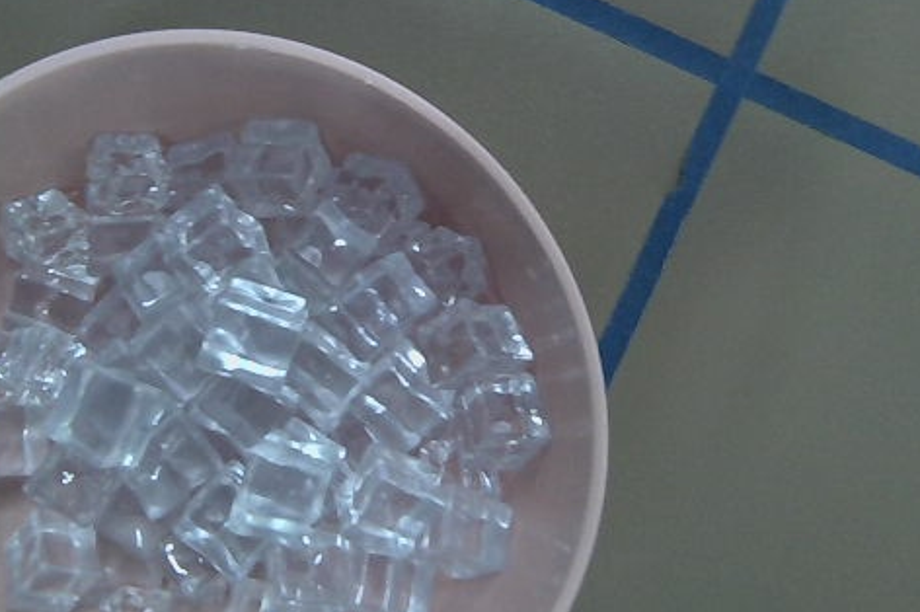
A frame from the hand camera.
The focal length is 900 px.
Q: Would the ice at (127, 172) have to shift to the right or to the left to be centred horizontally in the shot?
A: Right.
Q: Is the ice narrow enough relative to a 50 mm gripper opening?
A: Yep.
